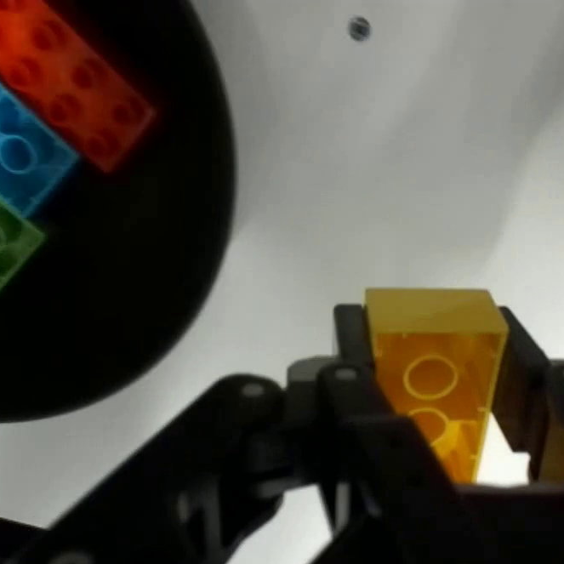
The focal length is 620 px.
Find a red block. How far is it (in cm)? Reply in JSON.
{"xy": [32, 49], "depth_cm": 20.2}
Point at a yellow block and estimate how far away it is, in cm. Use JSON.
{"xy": [437, 328], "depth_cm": 14.1}
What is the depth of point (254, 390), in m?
0.117
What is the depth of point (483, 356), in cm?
14.7
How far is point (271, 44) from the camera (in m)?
0.226
